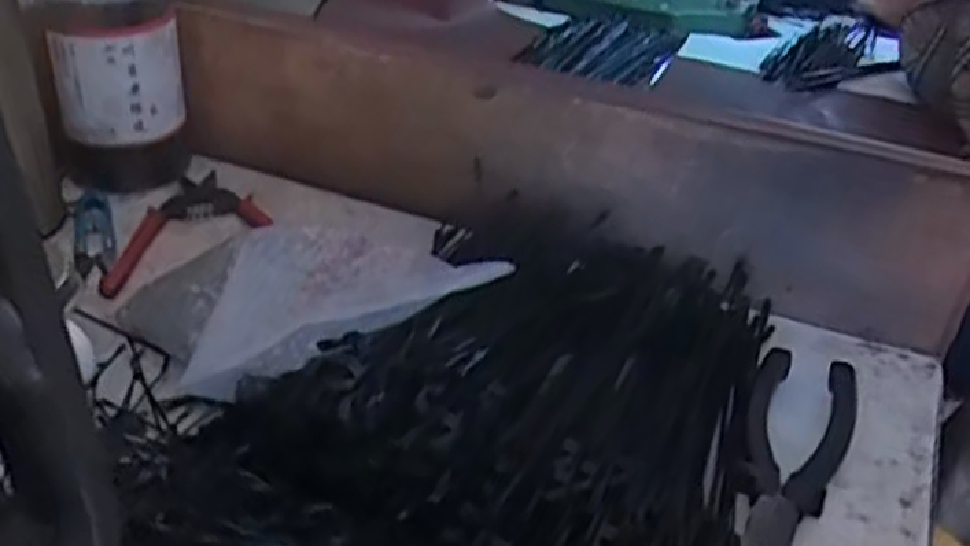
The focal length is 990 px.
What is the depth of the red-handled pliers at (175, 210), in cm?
63.1
